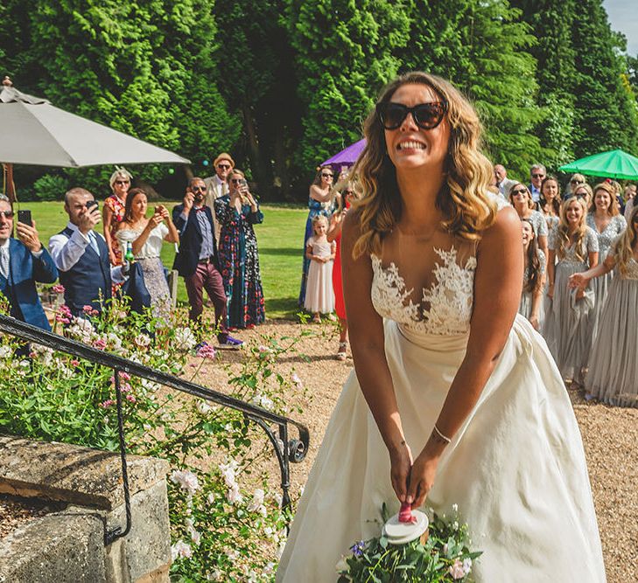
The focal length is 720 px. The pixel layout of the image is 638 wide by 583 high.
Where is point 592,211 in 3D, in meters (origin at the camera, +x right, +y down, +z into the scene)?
(3.15, -0.92, 8.31)

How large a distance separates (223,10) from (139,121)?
6.31 metres

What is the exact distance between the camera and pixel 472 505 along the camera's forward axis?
7.59 ft

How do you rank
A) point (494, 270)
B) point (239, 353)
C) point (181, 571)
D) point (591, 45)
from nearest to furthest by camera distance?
1. point (494, 270)
2. point (181, 571)
3. point (239, 353)
4. point (591, 45)

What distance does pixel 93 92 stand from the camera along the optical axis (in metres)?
25.2

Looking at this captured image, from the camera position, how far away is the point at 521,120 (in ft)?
85.8

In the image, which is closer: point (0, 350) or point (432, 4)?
point (0, 350)

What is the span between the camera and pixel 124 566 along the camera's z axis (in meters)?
2.48

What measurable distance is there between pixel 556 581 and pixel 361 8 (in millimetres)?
26534

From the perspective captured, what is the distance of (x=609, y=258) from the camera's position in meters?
6.84

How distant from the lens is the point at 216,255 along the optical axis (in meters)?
8.67

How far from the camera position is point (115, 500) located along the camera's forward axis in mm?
2436

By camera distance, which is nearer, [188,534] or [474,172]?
[474,172]

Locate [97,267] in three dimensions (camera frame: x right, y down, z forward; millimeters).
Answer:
(-1923, -205, 6250)

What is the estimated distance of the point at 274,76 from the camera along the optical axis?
28.4 meters

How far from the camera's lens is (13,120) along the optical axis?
7527 millimetres

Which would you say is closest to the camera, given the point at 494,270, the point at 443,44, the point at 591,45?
the point at 494,270

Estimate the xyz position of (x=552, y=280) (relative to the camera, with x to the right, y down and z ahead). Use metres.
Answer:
(2.51, -0.12, 7.74)

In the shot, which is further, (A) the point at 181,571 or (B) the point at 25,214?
(B) the point at 25,214

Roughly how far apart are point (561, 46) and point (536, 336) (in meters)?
32.1

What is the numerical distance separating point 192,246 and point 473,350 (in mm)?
6379

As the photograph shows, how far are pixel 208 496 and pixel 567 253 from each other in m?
5.46

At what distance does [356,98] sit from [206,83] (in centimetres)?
576
